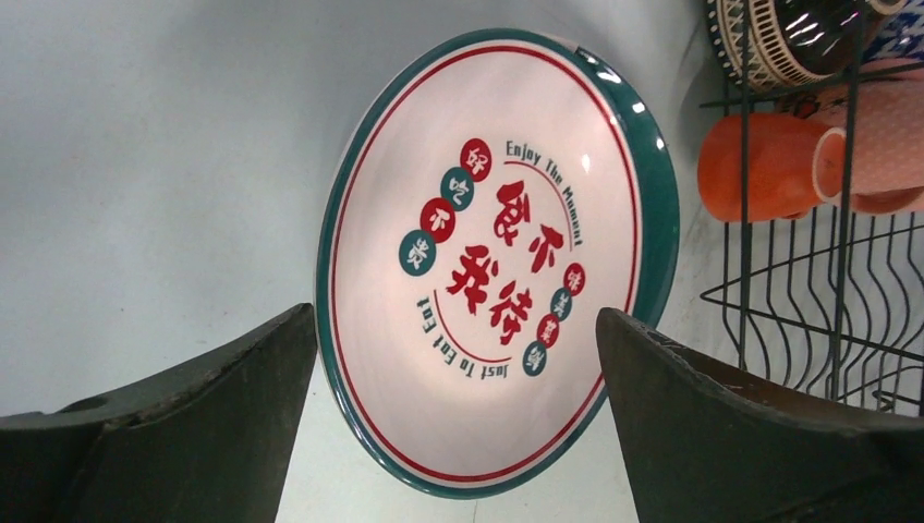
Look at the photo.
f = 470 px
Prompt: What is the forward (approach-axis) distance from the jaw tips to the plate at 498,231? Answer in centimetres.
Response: Along where the gripper points, the separation between its tips and the plate at 498,231 is 8.0 cm.

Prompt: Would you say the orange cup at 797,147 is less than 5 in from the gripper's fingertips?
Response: No

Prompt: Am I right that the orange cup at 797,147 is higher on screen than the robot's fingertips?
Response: Yes.

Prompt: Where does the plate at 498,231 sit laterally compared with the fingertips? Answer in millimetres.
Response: The left/right displacement of the plate at 498,231 relative to the tool tip is 19 mm to the right.

